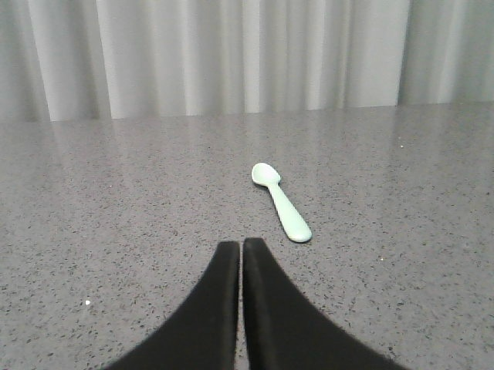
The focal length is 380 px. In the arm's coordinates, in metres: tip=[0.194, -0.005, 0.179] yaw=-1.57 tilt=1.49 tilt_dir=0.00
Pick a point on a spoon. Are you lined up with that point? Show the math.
Spoon: at (280, 202)
Spot straight below the gripper: below the picture
Error right in the picture: about 0.046 m
Error up in the picture: about 0.239 m
Picture right, in the arm's axes = (cos(yaw), sin(yaw)) = (cos(-1.57), sin(-1.57)) = (0.001, -1.000)
Picture up, in the arm's axes = (-sin(yaw), cos(yaw)) = (1.000, 0.001)
Move = error right * picture right + error up * picture up = 0.046 * (0.001, -1.000) + 0.239 * (1.000, 0.001) = (0.239, -0.046) m
Target = tip + move = (0.194, -0.005) + (0.239, -0.046) = (0.433, -0.051) m
Distance to move = sqrt(0.239^2 + (-0.046)^2) = 0.243 m
Lined up (within 0.02 m)? 0.243 >= 0.02, so no
